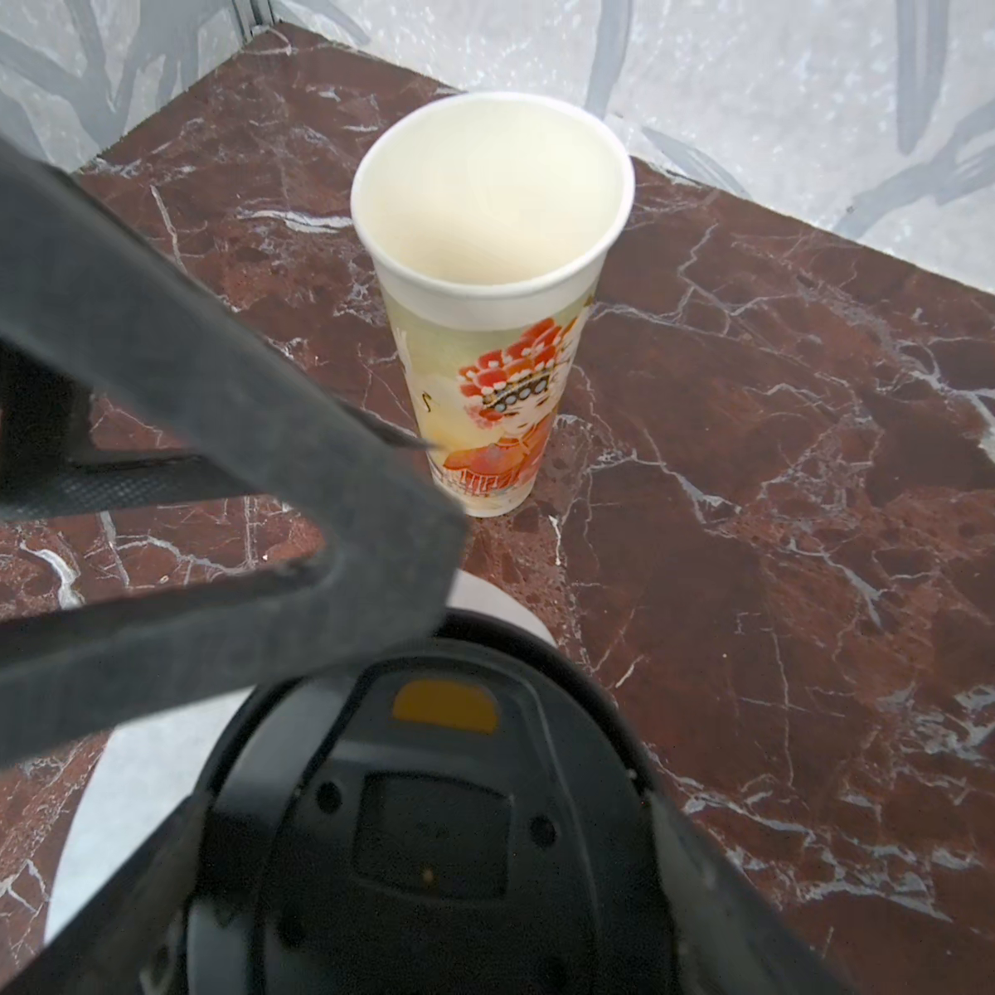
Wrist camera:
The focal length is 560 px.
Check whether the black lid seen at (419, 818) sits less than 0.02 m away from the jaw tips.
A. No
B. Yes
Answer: B
